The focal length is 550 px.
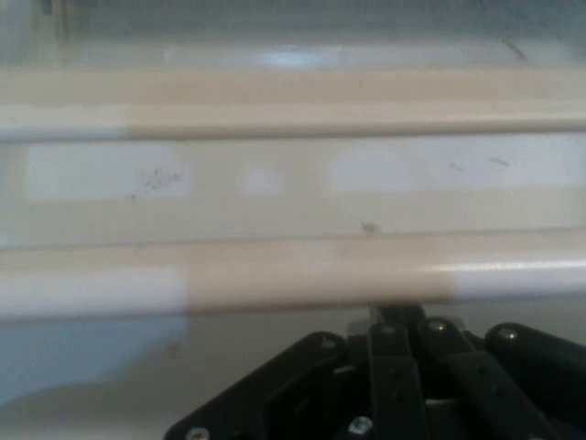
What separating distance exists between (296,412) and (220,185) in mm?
193

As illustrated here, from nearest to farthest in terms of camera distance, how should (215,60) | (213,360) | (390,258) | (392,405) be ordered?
(392,405), (390,258), (213,360), (215,60)

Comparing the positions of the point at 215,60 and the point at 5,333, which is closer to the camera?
the point at 5,333

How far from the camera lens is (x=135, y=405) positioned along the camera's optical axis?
0.249m

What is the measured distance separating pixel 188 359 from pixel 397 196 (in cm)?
13.8

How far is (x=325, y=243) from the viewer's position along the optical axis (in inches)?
5.76

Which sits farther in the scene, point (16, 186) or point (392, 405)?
point (16, 186)

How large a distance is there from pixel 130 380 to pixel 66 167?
12.1cm

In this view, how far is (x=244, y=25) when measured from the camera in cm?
36.1

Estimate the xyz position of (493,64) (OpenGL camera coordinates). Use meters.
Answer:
(0.125, 0.097, -0.352)

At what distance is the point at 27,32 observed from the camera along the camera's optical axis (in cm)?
33.2

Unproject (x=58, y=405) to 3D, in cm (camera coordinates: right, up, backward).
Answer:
(-10.4, -8.2, -24.7)

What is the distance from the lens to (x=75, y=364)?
0.256 metres

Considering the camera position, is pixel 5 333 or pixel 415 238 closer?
pixel 415 238

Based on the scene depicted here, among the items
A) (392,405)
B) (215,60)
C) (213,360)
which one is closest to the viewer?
(392,405)

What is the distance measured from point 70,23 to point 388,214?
23.5cm

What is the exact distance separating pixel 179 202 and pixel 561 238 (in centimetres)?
19.7

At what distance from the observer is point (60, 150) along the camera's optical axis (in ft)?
0.997

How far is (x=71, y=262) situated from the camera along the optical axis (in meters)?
0.141

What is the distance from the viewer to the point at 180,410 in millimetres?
249

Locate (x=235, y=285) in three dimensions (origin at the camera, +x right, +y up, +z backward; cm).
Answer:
(-1.5, -1.7, -14.0)

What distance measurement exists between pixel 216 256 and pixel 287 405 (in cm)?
4.3

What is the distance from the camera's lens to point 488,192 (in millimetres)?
305
